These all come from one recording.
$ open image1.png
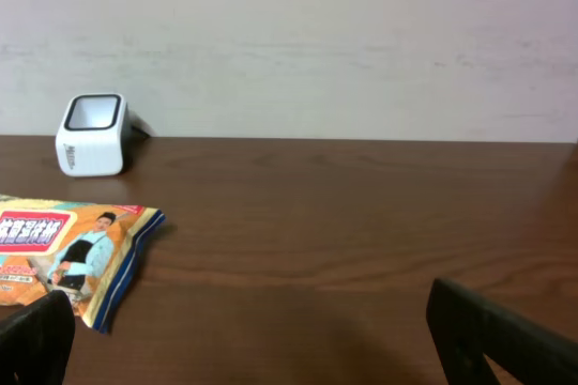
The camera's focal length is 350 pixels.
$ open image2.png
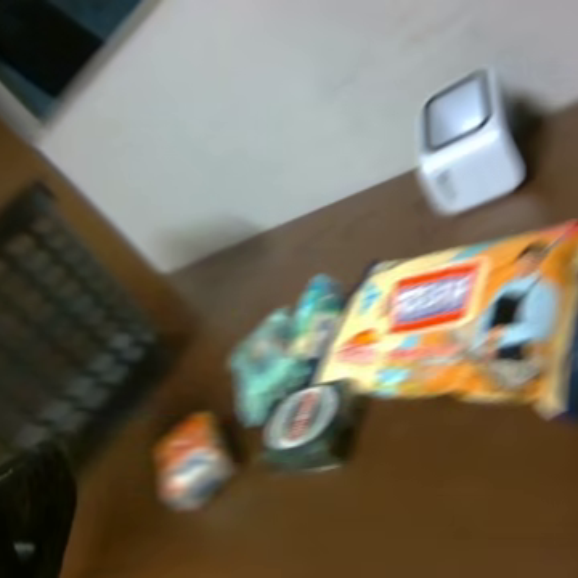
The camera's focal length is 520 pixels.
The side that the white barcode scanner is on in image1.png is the left.
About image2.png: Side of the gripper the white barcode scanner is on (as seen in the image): right
